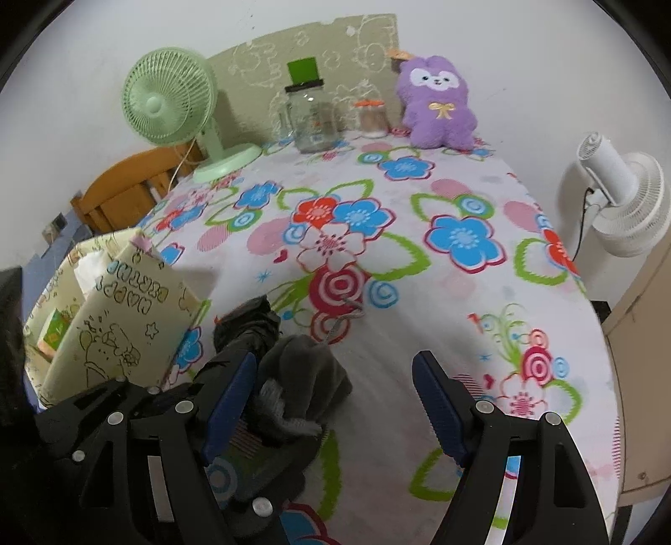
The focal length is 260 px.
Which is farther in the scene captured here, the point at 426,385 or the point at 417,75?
the point at 417,75

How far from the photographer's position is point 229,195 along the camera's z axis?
0.38 metres

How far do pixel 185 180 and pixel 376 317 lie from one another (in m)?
0.60

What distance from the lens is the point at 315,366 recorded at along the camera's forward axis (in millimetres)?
119

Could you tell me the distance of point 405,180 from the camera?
30.9 cm

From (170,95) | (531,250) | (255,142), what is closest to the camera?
(531,250)

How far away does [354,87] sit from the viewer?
435mm

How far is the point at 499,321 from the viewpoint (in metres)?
0.16

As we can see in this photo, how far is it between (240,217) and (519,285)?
1.077 ft

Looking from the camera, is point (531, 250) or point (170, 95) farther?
point (170, 95)

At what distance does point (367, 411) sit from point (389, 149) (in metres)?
0.41

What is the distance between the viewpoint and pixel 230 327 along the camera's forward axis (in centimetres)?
15.4

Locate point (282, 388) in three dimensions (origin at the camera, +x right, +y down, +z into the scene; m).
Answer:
(-0.024, 0.048, 0.113)

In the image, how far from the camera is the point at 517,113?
14.57 inches

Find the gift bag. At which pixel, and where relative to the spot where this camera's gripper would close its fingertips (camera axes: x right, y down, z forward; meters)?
[121, 319], offset (-0.145, -0.015, 0.002)

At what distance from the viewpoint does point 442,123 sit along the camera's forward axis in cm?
34.0

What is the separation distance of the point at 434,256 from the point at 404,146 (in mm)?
292

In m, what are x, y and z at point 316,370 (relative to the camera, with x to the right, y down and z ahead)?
(-0.008, 0.041, 0.121)
